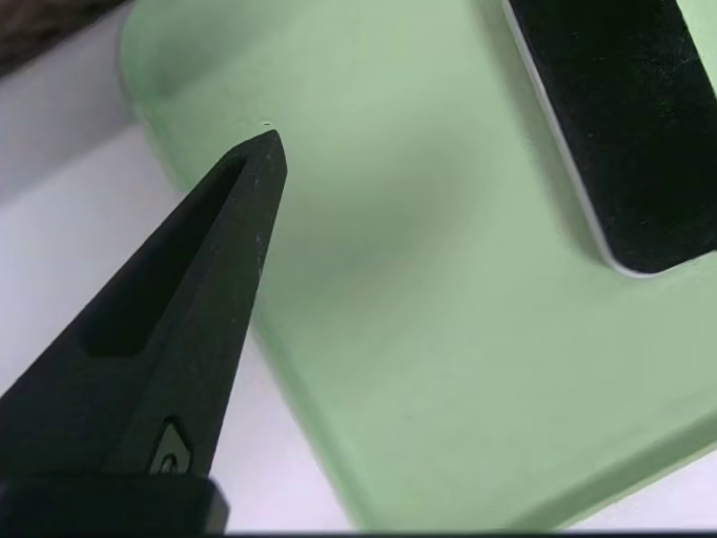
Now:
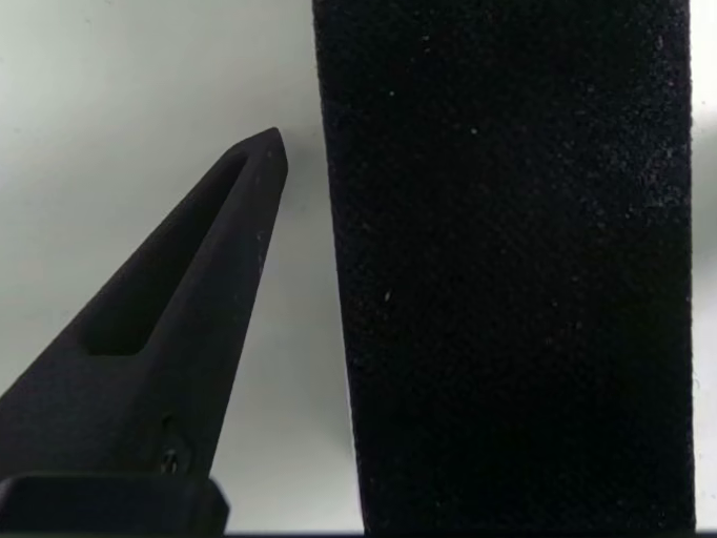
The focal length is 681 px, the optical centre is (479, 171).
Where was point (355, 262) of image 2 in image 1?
[570, 128]
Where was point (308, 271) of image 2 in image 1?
[539, 172]
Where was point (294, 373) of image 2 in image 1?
[547, 226]
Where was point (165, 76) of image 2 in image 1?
[450, 101]
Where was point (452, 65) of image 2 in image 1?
[584, 37]
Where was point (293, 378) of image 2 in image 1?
[547, 229]
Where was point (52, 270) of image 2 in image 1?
[420, 209]
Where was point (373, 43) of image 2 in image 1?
[551, 39]
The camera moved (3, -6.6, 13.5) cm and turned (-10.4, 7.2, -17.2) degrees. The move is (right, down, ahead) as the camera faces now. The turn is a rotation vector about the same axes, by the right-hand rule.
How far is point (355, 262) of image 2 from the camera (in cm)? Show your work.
In image 1: (570, 128)
Lens distortion: small
With the camera's turn undone = (570, 128) rotated by (10.4, -7.2, 17.2) degrees = (514, 21)
Disparity in y = 21 - 262 = -241 px
Pixels from centre = 21 - 171 = -150 px
Depth = (focal length * move down - pixels from centre * move ahead) / disparity = (681 * (-6.6) - (-150) * 13.5) / (-241) = (-4494.6 - (-2025)) / (-241) = -2469.6 / (-241) = 10.2 cm
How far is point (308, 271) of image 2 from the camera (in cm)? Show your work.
In image 1: (539, 172)
Lens distortion: small
With the camera's turn undone = (539, 172) rotated by (10.4, -7.2, 17.2) degrees = (470, 54)
Disparity in y = 54 - 271 = -217 px
Pixels from centre = 54 - 171 = -117 px
Depth = (focal length * move down - pixels from centre * move ahead) / disparity = (681 * (-6.6) - (-117) * 13.5) / (-217) = (-4494.6 - (-1579.5)) / (-217) = -2915.1 / (-217) = 13.4 cm
